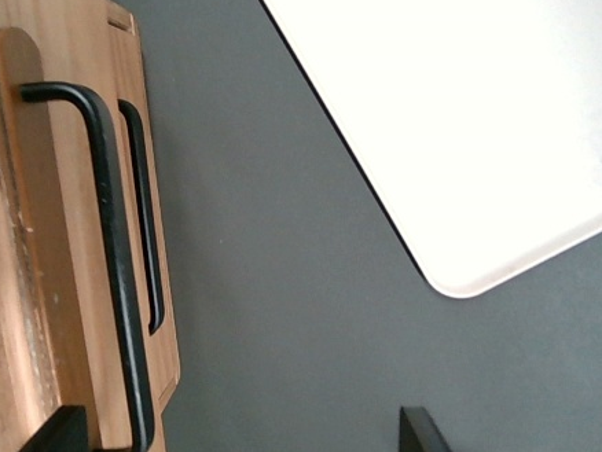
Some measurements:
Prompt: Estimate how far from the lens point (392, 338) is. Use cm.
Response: 50.3 cm.

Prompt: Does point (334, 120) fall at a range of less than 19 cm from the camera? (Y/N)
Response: N.

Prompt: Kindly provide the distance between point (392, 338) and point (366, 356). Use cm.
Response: 3.1 cm.

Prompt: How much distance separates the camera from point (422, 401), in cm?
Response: 51.4 cm.

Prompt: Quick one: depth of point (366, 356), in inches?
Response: 20.0 in.

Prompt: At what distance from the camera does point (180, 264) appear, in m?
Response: 0.501 m.

